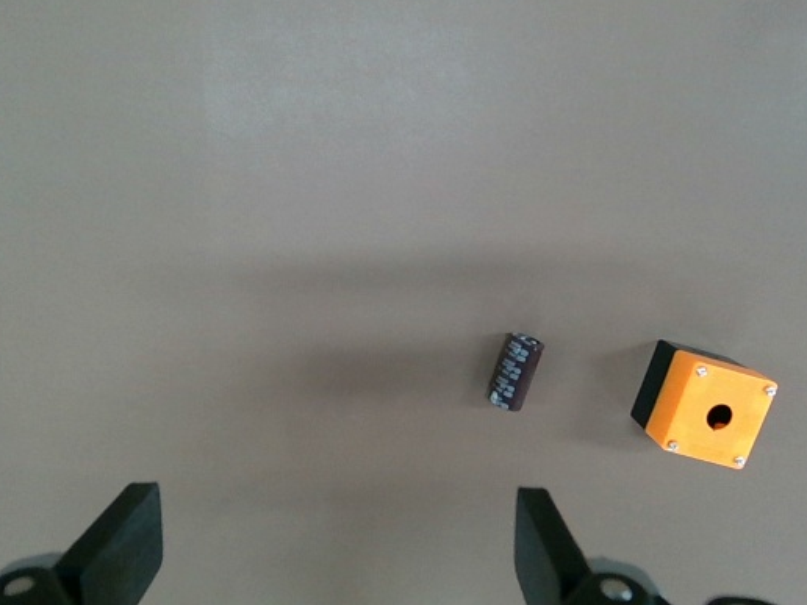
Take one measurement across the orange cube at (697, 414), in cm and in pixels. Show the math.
True size ≈ 8.2 cm
Opposite edges: (682, 455), (719, 359)
Apparent size = √((719 - 682)² + (455 - 359)²) = 103 px
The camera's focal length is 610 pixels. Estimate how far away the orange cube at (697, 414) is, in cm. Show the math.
Depth = focal length × true size / apparent size = 610 × 8.2 / 103 = 48.6 cm
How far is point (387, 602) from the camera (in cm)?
57.5
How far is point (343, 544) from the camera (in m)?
0.562
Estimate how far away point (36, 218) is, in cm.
49.5
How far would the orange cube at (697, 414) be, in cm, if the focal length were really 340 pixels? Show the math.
Depth = focal length × true size / apparent size = 340 × 8.2 / 103 = 27.1 cm
